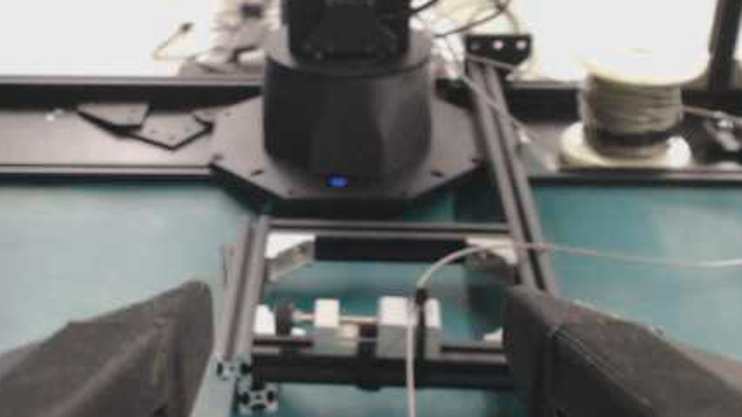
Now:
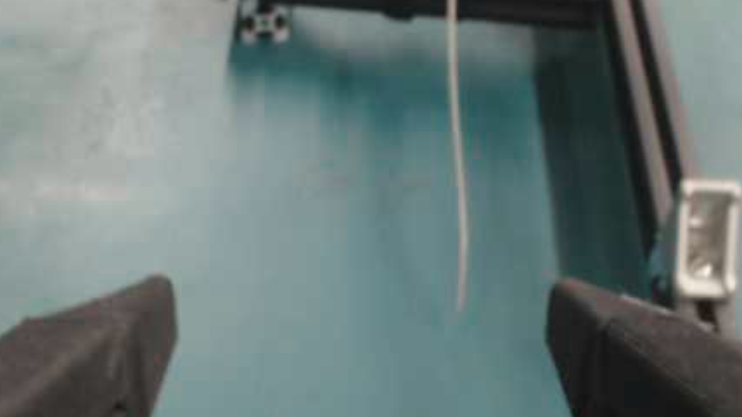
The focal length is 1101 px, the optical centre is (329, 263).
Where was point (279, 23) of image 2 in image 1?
[270, 397]
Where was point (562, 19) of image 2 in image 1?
[504, 385]
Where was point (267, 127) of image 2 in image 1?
out of view
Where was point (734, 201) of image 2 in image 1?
out of view
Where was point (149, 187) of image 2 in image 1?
out of view
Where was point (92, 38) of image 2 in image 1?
out of view
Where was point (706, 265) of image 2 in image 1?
out of view
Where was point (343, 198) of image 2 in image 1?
out of view
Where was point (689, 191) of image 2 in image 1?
out of view
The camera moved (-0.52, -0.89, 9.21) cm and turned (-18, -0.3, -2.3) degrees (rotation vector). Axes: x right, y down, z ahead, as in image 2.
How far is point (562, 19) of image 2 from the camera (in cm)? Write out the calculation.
Same point in image 1: (504, 385)
Lens distortion: small
Corrected for the turn = (504, 385) rotated by (18, 0.3, 2.3) degrees = (514, 43)
Disparity in x = 514 − 562 = -48 px
Pixels from centre = 514 − 329 = 185 px
Depth = (focal length × move right − pixels from centre × move ahead) / disparity = (1101 × (-0.52) − 185 × 9.21) / (-48) = (-572.52 − 1703.85) / (-48) = -2276.37 / (-48) = 47.4 cm
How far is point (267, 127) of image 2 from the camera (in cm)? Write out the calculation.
Same point in image 1: out of view, so can't triangulate
Estimated depth ≈ 44.9 cm
